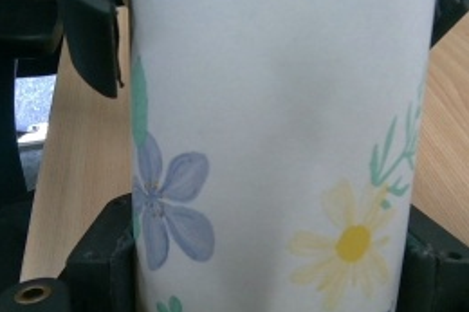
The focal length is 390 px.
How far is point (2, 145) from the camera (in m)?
0.44
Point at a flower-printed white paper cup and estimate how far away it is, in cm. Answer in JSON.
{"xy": [280, 65], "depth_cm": 5.4}
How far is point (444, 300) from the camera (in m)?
0.07
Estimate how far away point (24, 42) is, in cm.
33.6
